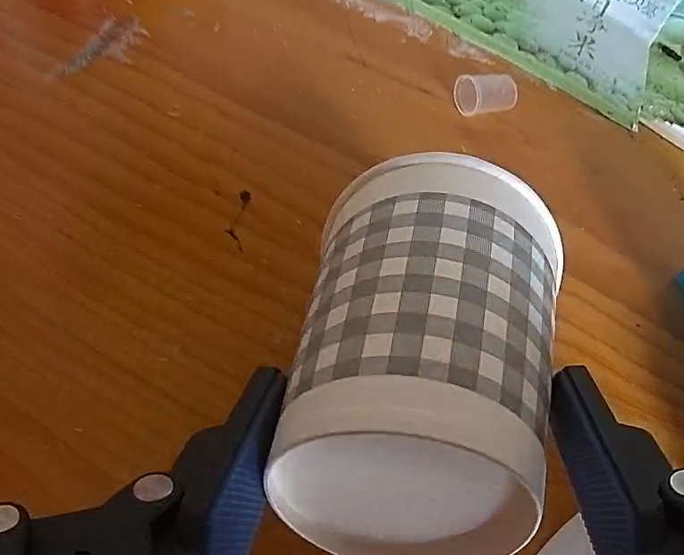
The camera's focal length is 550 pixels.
Estimate depth: the spot at (226, 190).
1: 0.055 metres
2: 0.106 metres
3: 0.029 metres
4: 0.201 metres
4
Depth of the spot at (592, 442) from the viewer?
1: 0.033 metres
2: 0.053 metres
3: 0.137 metres
4: 0.085 metres
4
distance from camera to the spot at (357, 83)?
1: 0.108 metres
2: 0.049 metres
3: 0.235 metres
4: 0.023 metres
3
Tell me the distance between the camera and the spot at (356, 165).
1: 0.059 metres
2: 0.215 metres
3: 0.113 metres
2
which is nearer, the spot at (518, 433) or the spot at (190, 326)
1: the spot at (518, 433)
2: the spot at (190, 326)
1
Say whether the spot at (219, 516) is located less than 0.2 metres from the camera that shot this.
1: Yes
2: No
1
